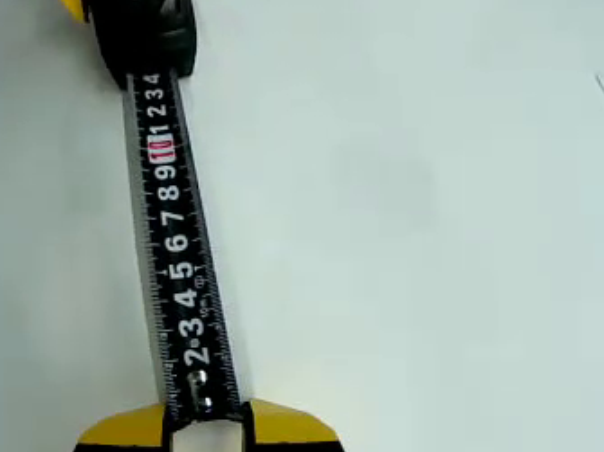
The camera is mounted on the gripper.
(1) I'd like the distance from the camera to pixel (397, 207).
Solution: 0.168 meters
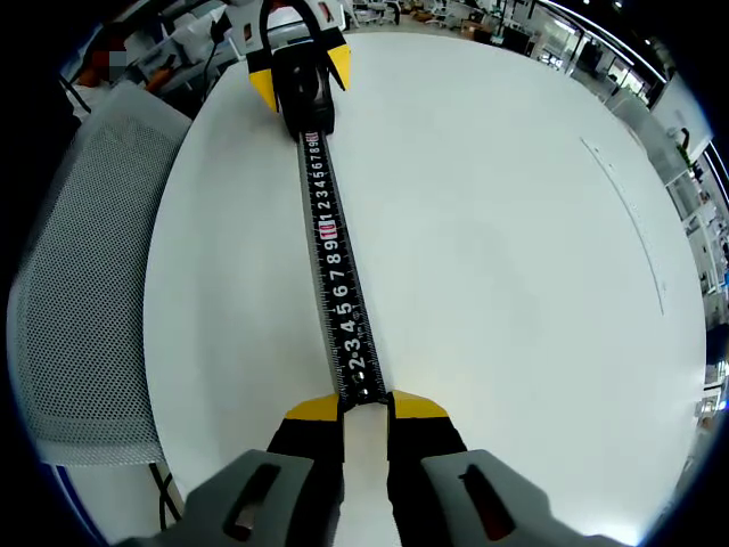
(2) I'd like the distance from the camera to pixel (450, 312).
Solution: 0.143 meters
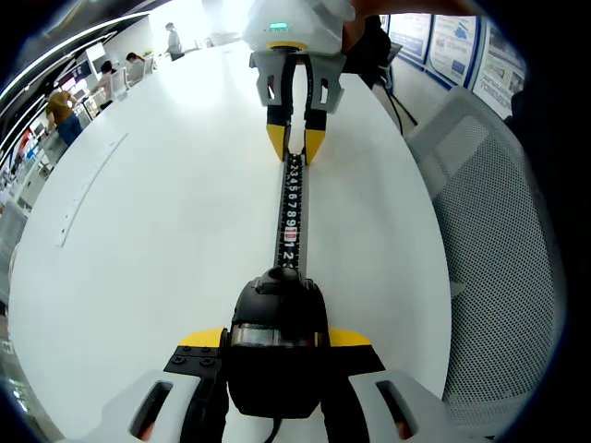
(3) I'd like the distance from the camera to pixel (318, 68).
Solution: 0.132 meters
